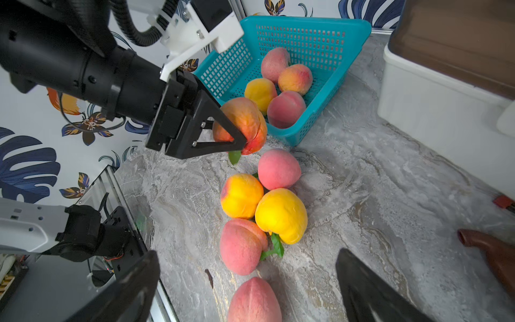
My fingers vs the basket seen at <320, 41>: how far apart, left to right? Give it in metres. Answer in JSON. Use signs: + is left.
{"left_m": -0.153}

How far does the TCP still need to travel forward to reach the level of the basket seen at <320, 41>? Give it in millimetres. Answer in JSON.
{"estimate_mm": 398}

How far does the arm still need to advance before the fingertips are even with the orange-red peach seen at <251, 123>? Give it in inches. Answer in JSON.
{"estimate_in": 5.4}

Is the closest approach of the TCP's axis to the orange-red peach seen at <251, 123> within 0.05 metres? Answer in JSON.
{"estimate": true}

